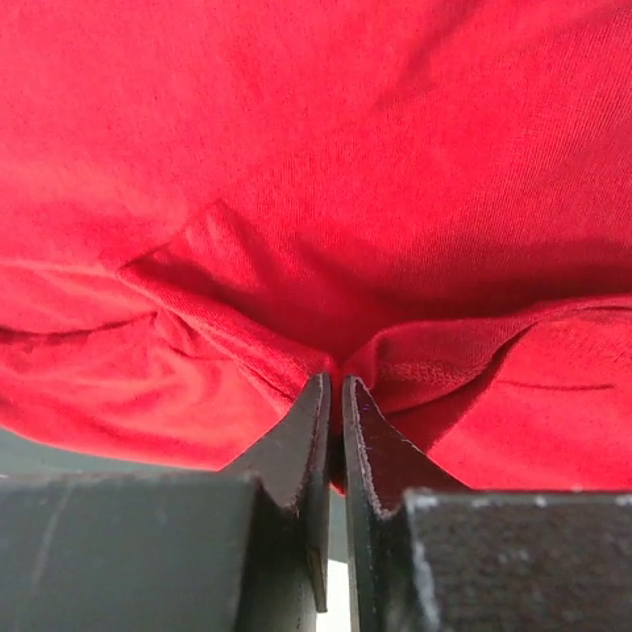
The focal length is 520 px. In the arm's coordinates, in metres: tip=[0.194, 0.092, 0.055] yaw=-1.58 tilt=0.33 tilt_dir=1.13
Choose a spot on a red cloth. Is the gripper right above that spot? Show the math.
Red cloth: pixel (187, 207)
Spot straight below the gripper: (376, 294)
Gap right in the picture ~ -0.066 m
Gap up in the picture ~ 0.025 m
Picture right, in the arm's axes = (cos(yaw), sin(yaw)) = (cos(-1.58), sin(-1.58)) = (-0.009, -1.000)
Picture up, in the arm's axes = (-sin(yaw), cos(yaw)) = (1.000, -0.009)
Move = gap right * picture right + gap up * picture up = -0.066 * (-0.009, -1.000) + 0.025 * (1.000, -0.009) = (0.026, 0.066) m
New position = tip + move = (0.194, 0.092) + (0.026, 0.066) = (0.220, 0.158) m
Length of the move = sqrt(0.026**2 + 0.066**2) = 0.071 m
Lined up (within 0.02 m)? 0.071 >= 0.02, so no
